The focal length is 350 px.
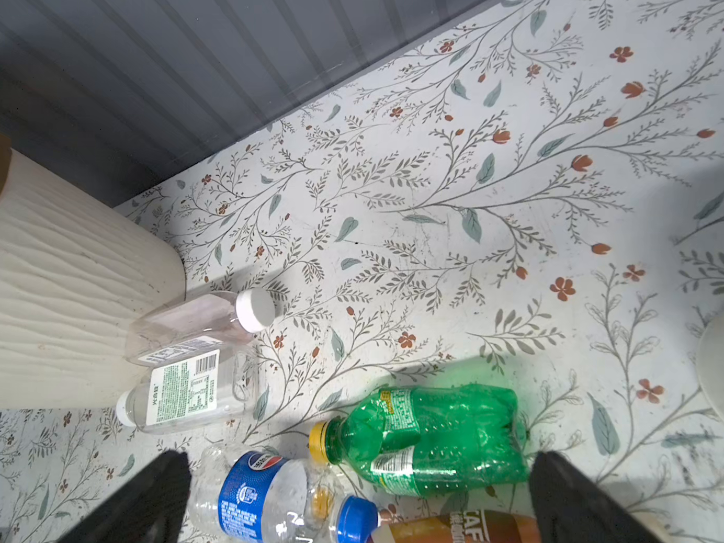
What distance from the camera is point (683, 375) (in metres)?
0.220

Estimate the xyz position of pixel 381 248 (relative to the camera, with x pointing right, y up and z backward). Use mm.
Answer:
(19, 21, -351)

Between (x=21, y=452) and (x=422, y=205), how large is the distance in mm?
621

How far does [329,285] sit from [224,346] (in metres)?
0.116

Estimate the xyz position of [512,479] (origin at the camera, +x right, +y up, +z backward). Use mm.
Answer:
(89, -115, -207)

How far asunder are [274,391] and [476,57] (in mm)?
391

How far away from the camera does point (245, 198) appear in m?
0.473

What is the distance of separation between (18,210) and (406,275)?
0.340 metres

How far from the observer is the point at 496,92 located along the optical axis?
35.6 centimetres

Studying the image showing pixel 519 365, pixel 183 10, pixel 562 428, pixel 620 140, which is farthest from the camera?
pixel 183 10

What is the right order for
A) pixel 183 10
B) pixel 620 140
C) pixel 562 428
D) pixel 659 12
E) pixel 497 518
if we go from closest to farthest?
pixel 497 518 < pixel 562 428 < pixel 620 140 < pixel 659 12 < pixel 183 10

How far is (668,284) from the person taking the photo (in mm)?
240

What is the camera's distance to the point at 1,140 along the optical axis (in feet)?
1.079

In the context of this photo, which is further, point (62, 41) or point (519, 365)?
point (62, 41)

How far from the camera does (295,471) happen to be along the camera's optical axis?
0.855 feet

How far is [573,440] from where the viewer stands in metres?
0.233

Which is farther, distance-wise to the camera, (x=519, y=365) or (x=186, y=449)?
(x=186, y=449)

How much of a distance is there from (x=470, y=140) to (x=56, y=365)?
1.464 ft

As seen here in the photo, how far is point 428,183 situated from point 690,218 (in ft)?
0.669

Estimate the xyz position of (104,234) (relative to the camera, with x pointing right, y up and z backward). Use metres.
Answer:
(-0.273, 0.036, -0.374)

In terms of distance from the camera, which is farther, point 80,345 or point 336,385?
point 80,345

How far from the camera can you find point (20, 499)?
452 mm

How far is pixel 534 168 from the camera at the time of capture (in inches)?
12.22
